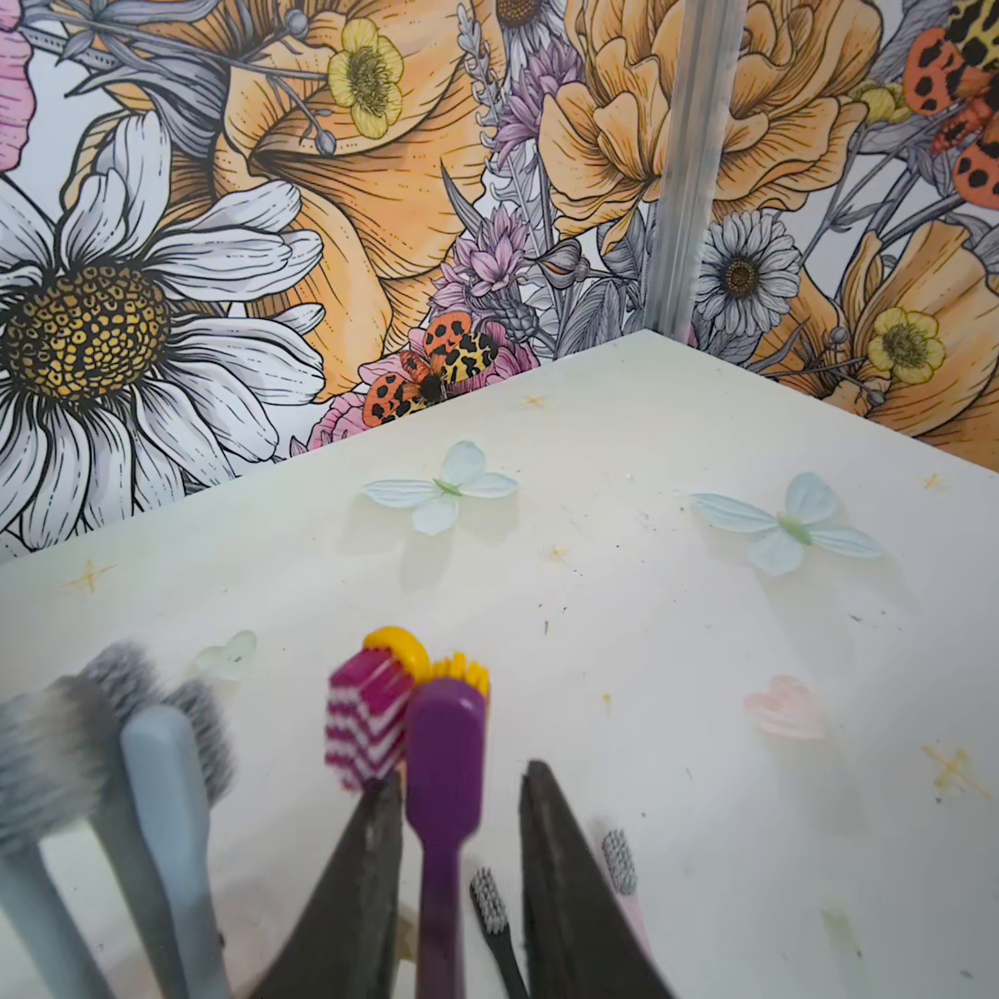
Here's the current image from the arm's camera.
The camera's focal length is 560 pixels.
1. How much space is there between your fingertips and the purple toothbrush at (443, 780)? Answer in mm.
12 mm
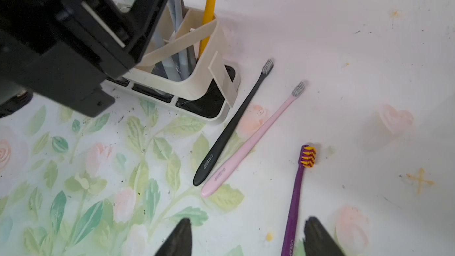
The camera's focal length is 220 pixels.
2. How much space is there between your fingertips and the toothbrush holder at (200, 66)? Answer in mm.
142 mm
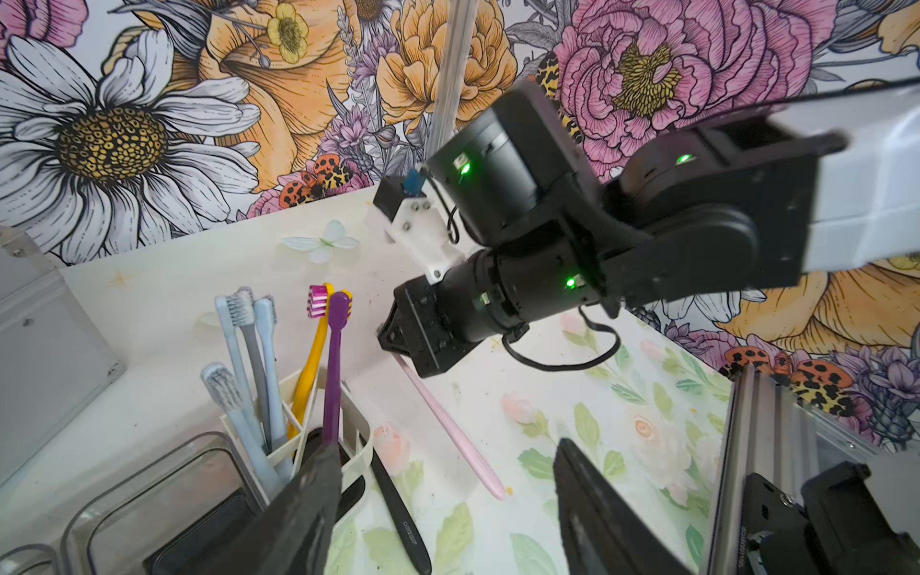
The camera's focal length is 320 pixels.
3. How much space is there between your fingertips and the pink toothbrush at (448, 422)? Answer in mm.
274 mm
